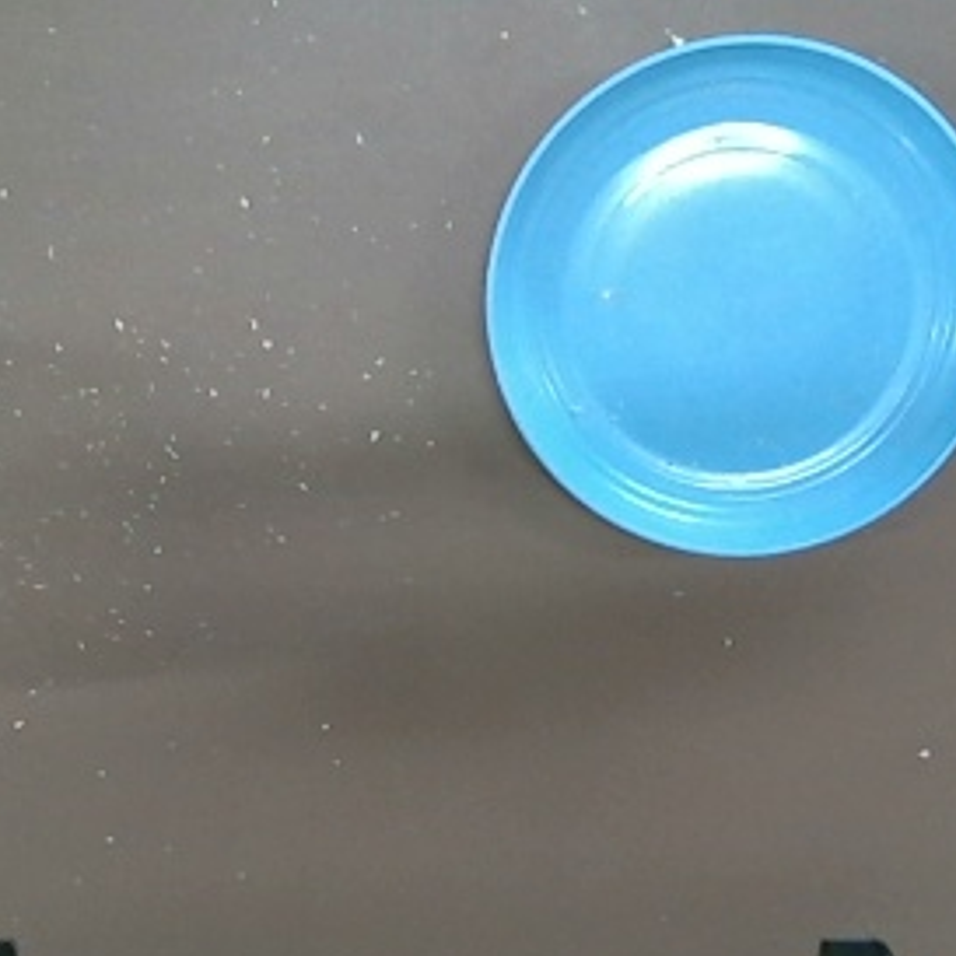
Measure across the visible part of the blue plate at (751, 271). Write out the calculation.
Real size ≈ 19.8 cm
Opposite edges: (747, 36), (747, 555)
Apparent size = 555 - 36 = 519 px
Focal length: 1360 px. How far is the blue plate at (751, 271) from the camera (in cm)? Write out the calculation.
Distance from the camera = focal length × real size / apparent size = 1360 × 19.8 / 519 = 51.9 cm
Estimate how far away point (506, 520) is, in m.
0.56
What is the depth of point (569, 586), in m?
0.57
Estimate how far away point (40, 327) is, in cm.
54.4
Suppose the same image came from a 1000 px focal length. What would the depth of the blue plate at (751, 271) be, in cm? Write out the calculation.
Distance from the camera = focal length × real size / apparent size = 1000 × 19.8 / 519 = 38.2 cm
